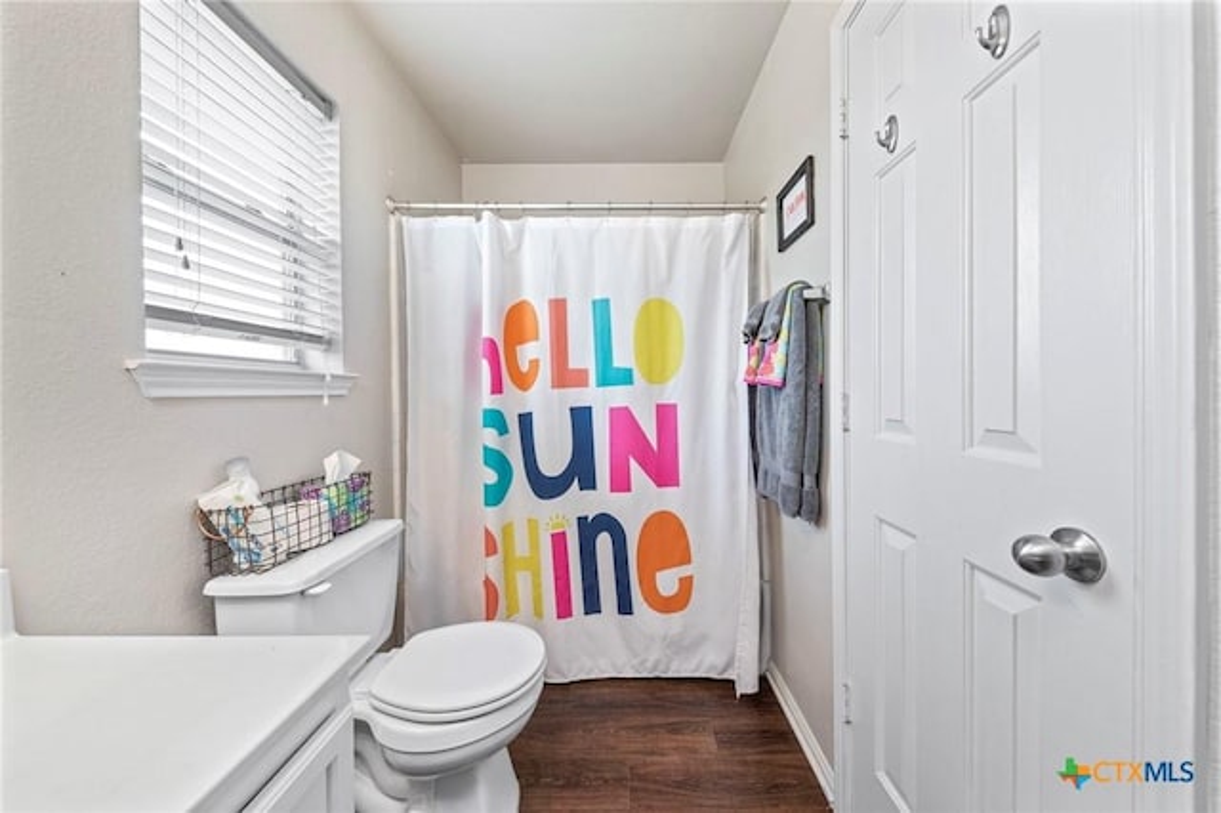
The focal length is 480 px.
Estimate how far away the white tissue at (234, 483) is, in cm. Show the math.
Edge pixels: (197, 497), (261, 497)
Physical span ≈ 13.3 cm
Apparent span = 261 - 197 = 64 px
Depth = focal length · physical span / apparent span = 480 · 13.3 / 64 = 99.8 cm
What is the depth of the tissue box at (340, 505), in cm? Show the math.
Edge pixels: (298, 493), (372, 493)
Physical span ≈ 18.8 cm
Apparent span = 372 - 298 = 74 px
Depth = focal length · physical span / apparent span = 480 · 18.8 / 74 = 121.9 cm
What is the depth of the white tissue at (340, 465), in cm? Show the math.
Edge pixels: (322, 462), (362, 462)
Physical span ≈ 10.7 cm
Apparent span = 362 - 322 = 40 px
Depth = focal length · physical span / apparent span = 480 · 10.7 / 40 = 128.4 cm
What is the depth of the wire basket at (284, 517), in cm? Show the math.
Edge pixels: (204, 546), (372, 501)
Physical span ≈ 36.6 cm
Apparent span = √((372 - 204)² + (546 - 501)²) = 174 px
Depth = focal length · physical span / apparent span = 480 · 36.6 / 174 = 101.0 cm
